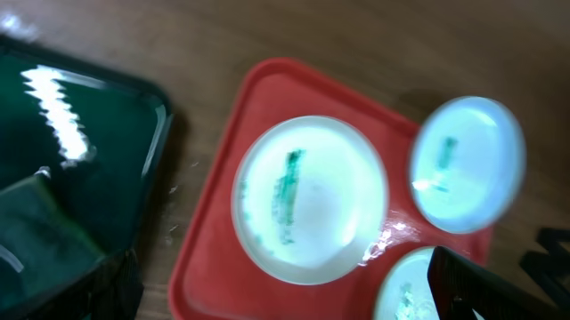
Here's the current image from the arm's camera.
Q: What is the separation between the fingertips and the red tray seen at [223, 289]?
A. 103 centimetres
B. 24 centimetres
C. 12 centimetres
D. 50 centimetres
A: B. 24 centimetres
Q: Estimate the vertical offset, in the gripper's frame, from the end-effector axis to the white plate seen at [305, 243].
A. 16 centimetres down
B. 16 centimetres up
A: A. 16 centimetres down
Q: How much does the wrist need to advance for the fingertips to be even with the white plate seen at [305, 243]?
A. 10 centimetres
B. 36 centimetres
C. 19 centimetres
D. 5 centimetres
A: C. 19 centimetres
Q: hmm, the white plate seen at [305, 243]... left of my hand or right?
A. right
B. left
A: A. right
